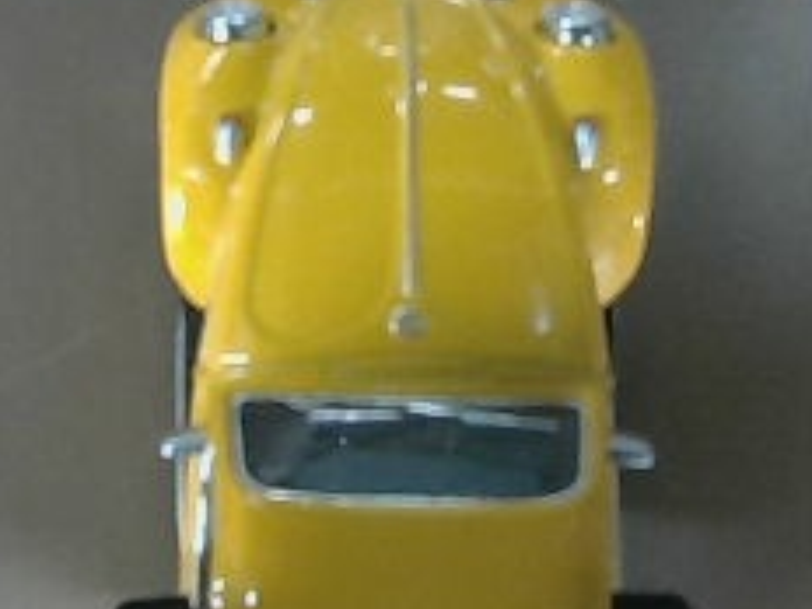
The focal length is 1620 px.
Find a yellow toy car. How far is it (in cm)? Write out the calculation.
Pixel: (407, 103)
Endpoints: (173, 437), (614, 437)
Size in pixels = 614 - 173 = 441 px
Real size: about 3.9 cm
Distance = focal length * real size / size in pixels = 1620 * 3.9 / 441 = 14.3 cm
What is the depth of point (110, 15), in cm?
17.6
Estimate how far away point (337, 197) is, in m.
0.146
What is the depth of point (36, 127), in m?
0.178
